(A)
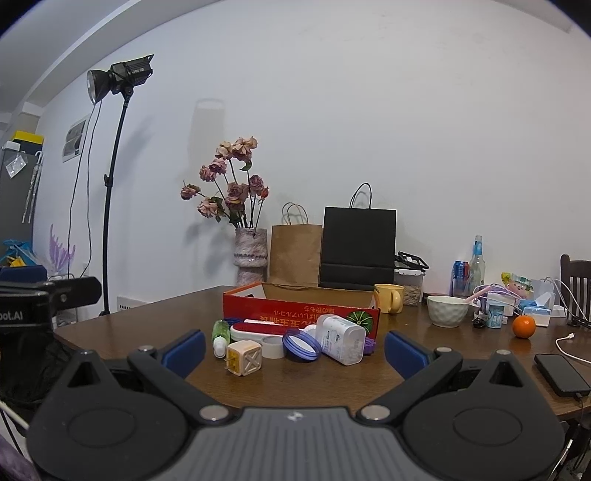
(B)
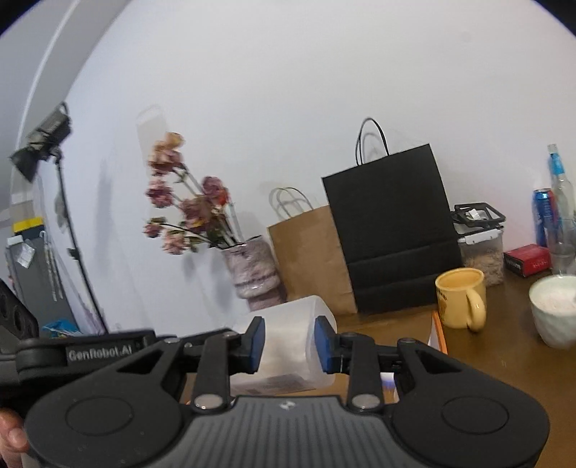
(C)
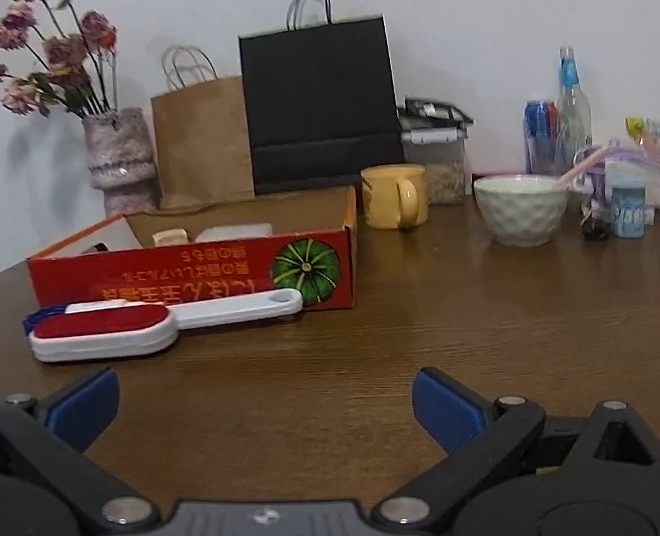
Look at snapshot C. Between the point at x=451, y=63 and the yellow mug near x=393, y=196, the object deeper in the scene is the point at x=451, y=63.
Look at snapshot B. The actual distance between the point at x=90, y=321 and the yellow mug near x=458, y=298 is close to 2.492 m.
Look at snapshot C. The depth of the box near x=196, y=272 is 0.406 m.
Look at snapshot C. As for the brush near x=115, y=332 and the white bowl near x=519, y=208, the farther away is the white bowl.
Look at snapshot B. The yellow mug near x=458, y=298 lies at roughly 0.378 m from the camera.
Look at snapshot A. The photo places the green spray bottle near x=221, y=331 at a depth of 0.464 m.
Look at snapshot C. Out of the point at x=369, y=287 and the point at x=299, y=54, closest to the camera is the point at x=369, y=287.
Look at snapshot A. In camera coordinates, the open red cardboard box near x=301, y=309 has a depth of 0.547 m.
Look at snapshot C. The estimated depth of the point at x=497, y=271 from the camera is 0.463 m.
